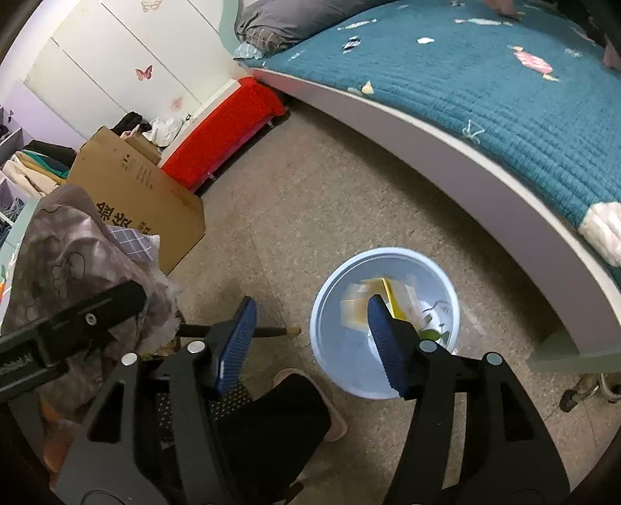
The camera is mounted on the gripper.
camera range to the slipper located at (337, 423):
47.7 cm
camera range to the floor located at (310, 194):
94.7 cm
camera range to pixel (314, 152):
106.4 cm
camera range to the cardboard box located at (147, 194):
96.0 cm
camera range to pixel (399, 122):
34.1 cm
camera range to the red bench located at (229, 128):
124.7 cm
